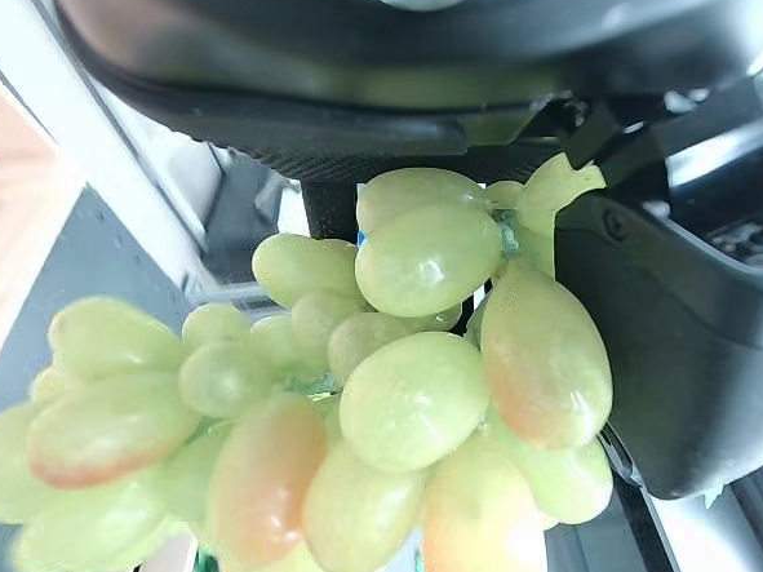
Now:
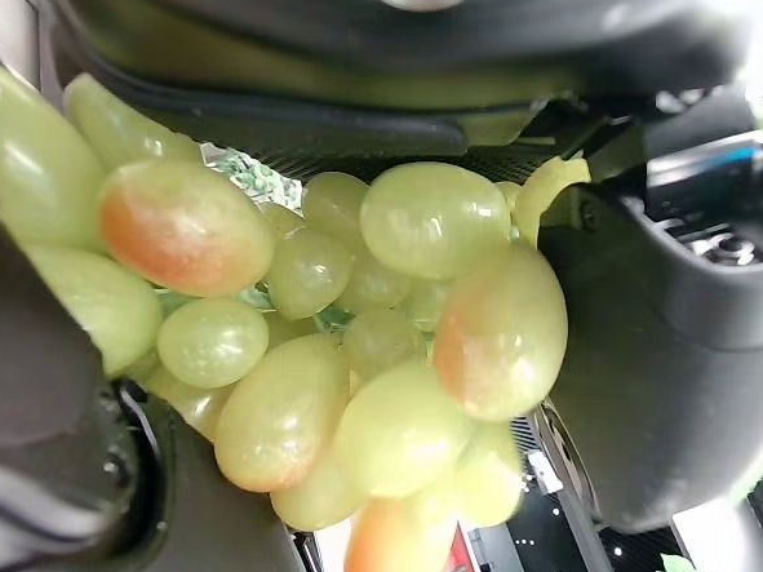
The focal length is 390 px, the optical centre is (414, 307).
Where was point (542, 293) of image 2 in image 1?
moved
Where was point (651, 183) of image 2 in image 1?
moved
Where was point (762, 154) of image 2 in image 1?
on the gripper
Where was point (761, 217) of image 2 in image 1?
on the gripper
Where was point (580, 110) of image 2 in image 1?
on the gripper
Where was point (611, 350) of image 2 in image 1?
on the gripper
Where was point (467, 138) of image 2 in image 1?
on the gripper
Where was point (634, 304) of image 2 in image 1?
on the gripper
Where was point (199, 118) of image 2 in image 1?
on the gripper
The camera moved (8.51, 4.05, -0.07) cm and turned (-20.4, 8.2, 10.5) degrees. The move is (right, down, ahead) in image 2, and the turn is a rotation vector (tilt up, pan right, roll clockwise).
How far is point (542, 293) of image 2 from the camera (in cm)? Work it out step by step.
Same point in image 1: it moved, so can't triangulate
Depth ≈ 7.4 cm
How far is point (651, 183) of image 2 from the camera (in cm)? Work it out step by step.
Same point in image 1: it moved, so can't triangulate
Depth ≈ 5.9 cm
